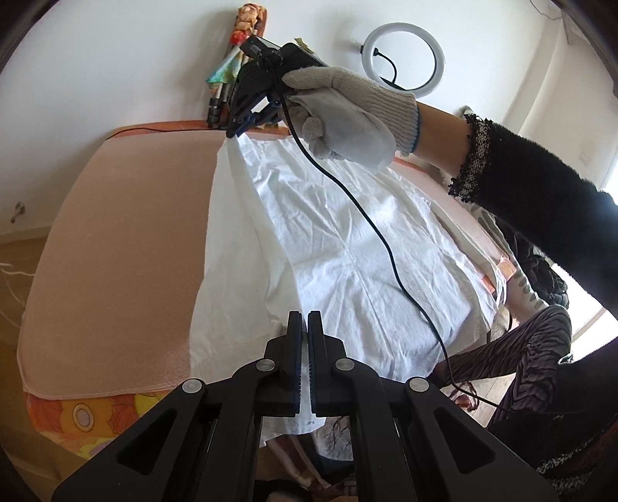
Q: the peach blanket at x=128, y=239 further than 10 centimetres from cam
A: yes
Q: Of pixel x=308, y=266 and pixel x=449, y=237, which one is farther from the camera?
A: Of pixel x=449, y=237 and pixel x=308, y=266, the more remote from the camera is pixel x=449, y=237.
Q: Now find how far pixel x=377, y=206 is from the peach blanket at x=128, y=239.
A: Between the peach blanket at x=128, y=239 and pixel x=377, y=206, the distance is 37.1 centimetres.
